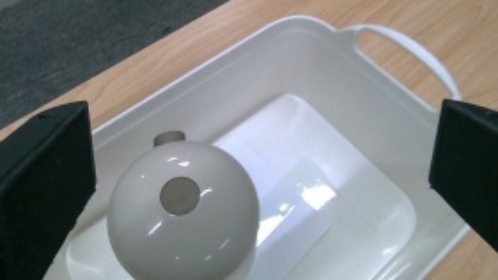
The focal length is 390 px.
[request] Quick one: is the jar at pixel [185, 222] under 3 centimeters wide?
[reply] No
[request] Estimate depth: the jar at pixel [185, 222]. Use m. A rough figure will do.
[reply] I'd estimate 0.14 meters.
